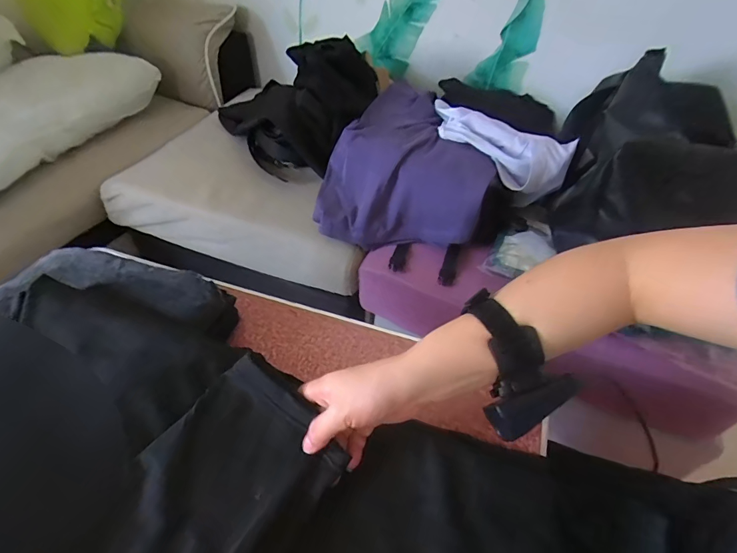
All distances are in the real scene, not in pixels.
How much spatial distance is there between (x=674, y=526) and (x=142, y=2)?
176.8cm

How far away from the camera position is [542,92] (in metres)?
1.04

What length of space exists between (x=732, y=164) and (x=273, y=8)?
3.679 feet

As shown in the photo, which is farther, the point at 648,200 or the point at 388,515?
the point at 648,200

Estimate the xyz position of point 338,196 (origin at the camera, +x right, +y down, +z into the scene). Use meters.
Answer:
(-0.051, -0.139, 0.690)

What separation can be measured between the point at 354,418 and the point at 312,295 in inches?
18.58

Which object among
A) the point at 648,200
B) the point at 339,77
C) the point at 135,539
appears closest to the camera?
the point at 135,539

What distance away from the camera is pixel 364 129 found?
2.367 ft

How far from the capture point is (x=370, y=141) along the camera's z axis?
2.320 ft

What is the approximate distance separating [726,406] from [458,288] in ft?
1.24

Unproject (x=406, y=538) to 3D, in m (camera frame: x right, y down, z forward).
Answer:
(0.029, 0.198, 0.303)

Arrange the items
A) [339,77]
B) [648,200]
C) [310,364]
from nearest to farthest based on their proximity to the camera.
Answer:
[310,364], [648,200], [339,77]

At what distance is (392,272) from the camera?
26.16 inches

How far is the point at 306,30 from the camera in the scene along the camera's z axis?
1.12 m

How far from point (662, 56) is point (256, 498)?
81.0cm

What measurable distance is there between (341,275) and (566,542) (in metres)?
0.50

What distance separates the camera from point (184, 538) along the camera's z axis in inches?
10.84

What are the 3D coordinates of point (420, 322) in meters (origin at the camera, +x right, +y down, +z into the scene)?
(0.087, 0.077, 0.673)

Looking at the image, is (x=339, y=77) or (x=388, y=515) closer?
(x=388, y=515)

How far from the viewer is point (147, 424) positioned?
1.045ft

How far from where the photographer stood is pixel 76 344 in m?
0.34

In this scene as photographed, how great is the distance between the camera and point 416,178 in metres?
0.69

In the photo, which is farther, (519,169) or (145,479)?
(519,169)
